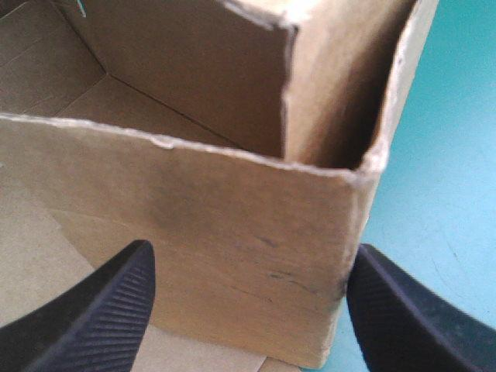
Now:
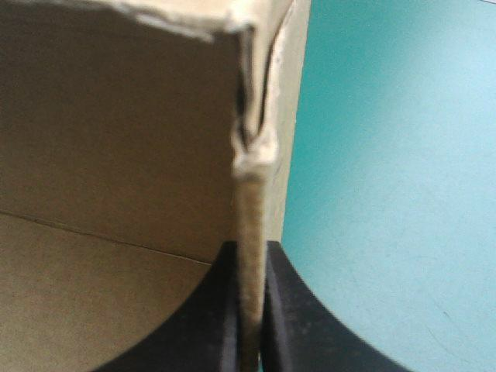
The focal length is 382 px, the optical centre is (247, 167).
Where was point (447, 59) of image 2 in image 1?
out of view
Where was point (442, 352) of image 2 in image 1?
[438, 284]
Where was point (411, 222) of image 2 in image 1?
[451, 174]
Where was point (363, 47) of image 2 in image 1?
[465, 0]
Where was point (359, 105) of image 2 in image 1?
[441, 57]
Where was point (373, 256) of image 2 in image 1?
[403, 194]
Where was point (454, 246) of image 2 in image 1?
[486, 203]
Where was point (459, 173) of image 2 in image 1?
out of view
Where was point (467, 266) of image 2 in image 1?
[492, 223]
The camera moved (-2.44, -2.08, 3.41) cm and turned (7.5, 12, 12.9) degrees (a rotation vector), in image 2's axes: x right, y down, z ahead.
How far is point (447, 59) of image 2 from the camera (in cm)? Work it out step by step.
Same point in image 1: out of view, so can't triangulate
Depth by eye ≈ 35.3 cm
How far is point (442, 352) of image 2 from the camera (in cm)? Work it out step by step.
Same point in image 1: (438, 284)
Lens distortion: small
With the camera's turn undone = (438, 284) rotated by (-7.5, -12, -12.9) degrees = (377, 292)
Shift in x = 377 - 442 = -65 px
Pixels from centre = 377 - 247 = 130 px
Depth = (focal length * move right - pixels from centre * move ahead) / shift = (382 * (-2.44) - 130 * 3.41) / (-65) = (-932.08 - 443.3) / (-65) = -1375.38 / (-65) = 21.2 cm
